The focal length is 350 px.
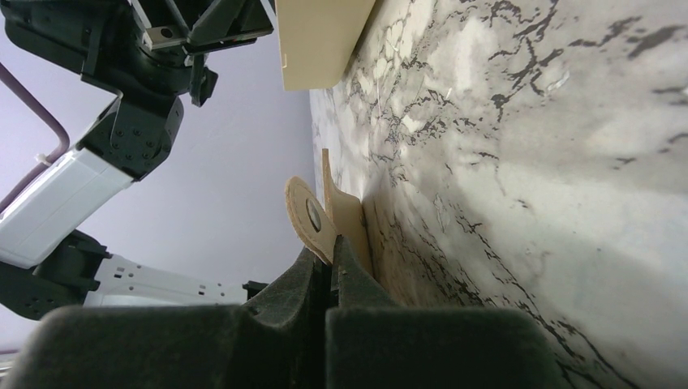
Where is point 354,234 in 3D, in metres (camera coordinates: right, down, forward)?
(0.005, 0.022, 0.208)

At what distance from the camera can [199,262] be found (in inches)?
32.12

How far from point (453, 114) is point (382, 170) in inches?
3.16

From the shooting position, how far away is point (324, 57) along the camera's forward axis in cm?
19.8

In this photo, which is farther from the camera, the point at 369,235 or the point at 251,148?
the point at 251,148

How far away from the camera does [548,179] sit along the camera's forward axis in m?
0.06

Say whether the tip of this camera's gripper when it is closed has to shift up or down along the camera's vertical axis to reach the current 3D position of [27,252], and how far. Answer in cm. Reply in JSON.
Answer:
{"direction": "down", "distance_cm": 3.8}

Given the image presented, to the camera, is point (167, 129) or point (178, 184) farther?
point (178, 184)

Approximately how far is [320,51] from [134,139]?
20.3 centimetres

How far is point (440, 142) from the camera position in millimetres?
103

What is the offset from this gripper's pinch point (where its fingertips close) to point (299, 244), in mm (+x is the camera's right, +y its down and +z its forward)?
(-105, 95, 692)

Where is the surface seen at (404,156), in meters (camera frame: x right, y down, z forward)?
(0.023, -0.016, 0.138)

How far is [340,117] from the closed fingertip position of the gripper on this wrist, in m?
0.17

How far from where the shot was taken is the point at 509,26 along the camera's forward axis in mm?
67

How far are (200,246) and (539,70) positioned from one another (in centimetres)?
84.0

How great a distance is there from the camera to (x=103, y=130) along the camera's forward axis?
0.29m

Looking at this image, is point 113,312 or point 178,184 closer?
point 113,312

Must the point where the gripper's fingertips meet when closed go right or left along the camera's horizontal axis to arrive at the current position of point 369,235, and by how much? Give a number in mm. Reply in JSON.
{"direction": "right", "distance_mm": 20}

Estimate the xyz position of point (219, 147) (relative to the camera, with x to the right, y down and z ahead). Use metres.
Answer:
(-0.265, -0.102, 0.735)

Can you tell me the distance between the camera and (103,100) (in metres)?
0.67

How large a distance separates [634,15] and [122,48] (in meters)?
0.33

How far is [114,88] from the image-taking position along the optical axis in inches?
10.90

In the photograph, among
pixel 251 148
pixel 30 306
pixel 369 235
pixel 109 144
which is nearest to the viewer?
pixel 369 235

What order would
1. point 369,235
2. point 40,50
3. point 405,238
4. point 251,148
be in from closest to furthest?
point 405,238 < point 369,235 < point 40,50 < point 251,148

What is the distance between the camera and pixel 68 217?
34.0 cm

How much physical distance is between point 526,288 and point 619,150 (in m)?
0.03

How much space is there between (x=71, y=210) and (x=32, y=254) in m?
0.08
